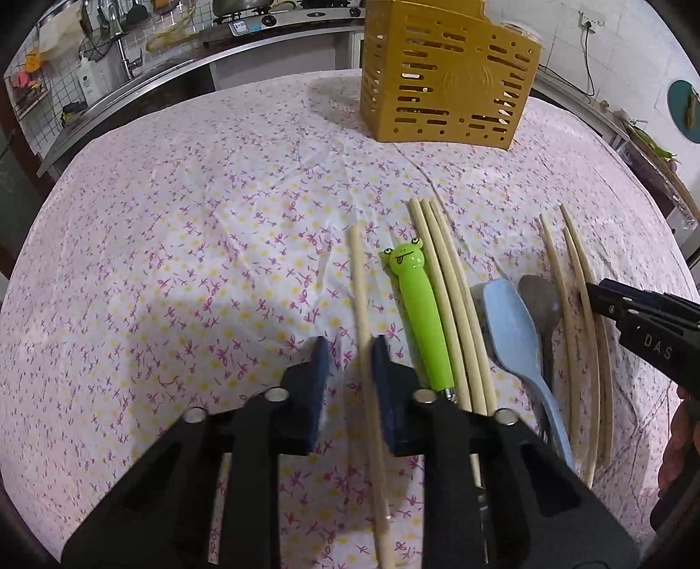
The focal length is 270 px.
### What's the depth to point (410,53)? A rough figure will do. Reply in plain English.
Approximately 144 mm.

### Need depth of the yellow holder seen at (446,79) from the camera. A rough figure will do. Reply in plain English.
Close to 163 mm.

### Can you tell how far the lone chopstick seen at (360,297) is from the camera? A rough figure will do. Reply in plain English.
137 mm or so.

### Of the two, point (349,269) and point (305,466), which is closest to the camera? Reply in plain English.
Going with point (305,466).

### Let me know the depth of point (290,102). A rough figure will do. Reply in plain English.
248 mm.

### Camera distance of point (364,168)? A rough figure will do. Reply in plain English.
Estimated at 189 mm.

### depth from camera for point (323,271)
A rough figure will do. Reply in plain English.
It's roughly 144 mm from the lens.

